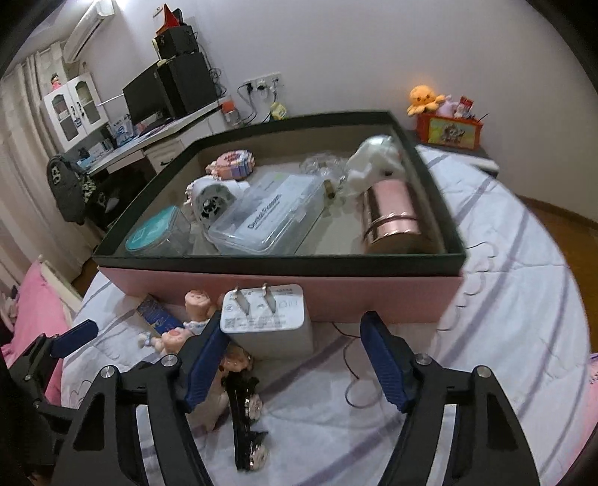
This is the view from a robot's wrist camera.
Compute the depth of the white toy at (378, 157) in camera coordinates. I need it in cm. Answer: Approximately 16.7 cm.
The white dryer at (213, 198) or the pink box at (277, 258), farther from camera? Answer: The white dryer.
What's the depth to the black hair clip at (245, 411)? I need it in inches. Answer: Approximately 4.0 in.
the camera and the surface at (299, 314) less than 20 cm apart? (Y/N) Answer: Y.
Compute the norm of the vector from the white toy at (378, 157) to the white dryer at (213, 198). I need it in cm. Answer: Approximately 14.0 cm.
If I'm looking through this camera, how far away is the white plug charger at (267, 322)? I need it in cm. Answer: Approximately 9.8 cm.
